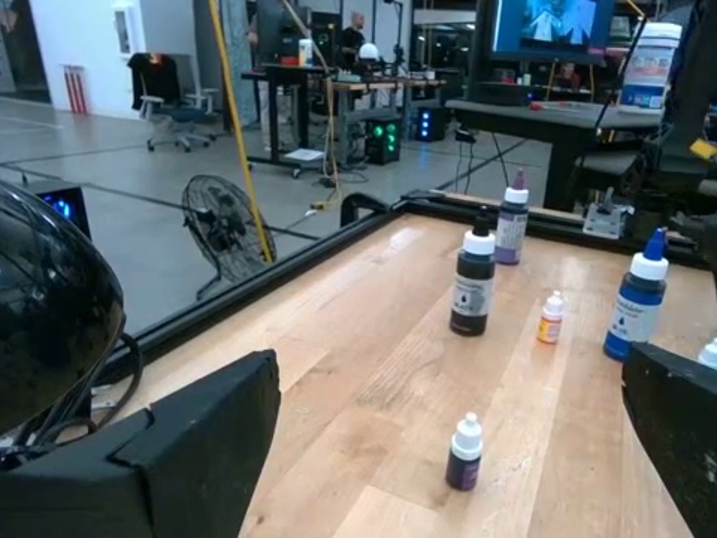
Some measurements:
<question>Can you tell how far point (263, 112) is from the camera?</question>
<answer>4.47 m</answer>
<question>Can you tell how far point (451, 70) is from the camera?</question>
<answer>4.35 m</answer>
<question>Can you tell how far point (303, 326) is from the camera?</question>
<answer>0.45 m</answer>
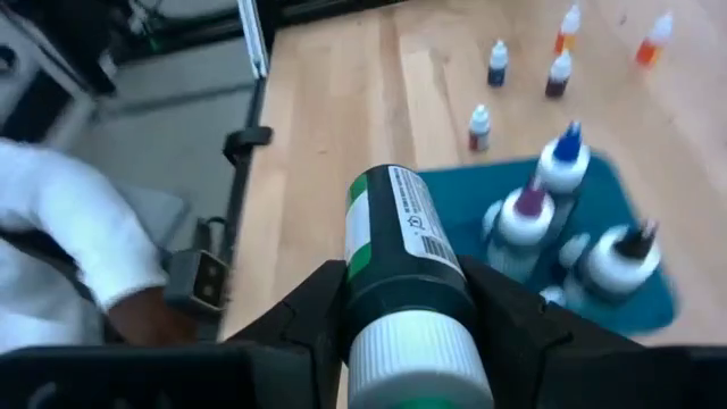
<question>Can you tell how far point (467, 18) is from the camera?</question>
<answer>0.49 m</answer>
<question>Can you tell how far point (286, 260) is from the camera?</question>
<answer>0.34 m</answer>
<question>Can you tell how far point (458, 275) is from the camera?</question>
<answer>0.08 m</answer>
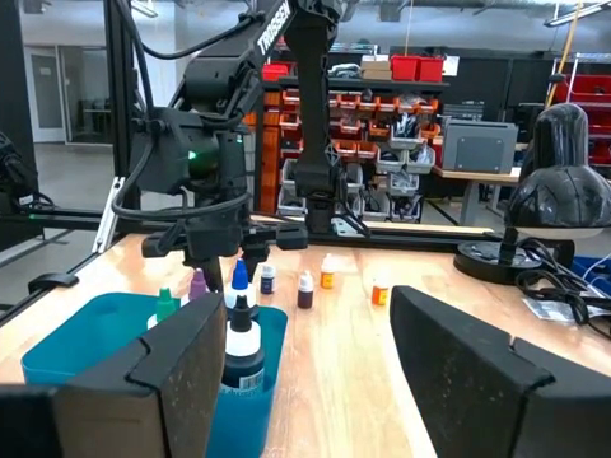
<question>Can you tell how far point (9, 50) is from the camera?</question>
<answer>2.66 m</answer>
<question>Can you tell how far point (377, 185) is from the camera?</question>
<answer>2.43 m</answer>
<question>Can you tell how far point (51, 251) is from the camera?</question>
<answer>2.90 m</answer>
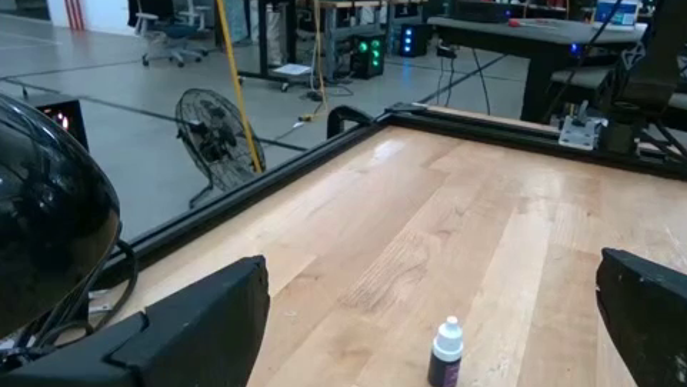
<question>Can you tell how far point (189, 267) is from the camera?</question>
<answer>0.39 m</answer>
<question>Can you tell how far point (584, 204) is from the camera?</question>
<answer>0.53 m</answer>
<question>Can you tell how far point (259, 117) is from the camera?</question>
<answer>3.21 m</answer>
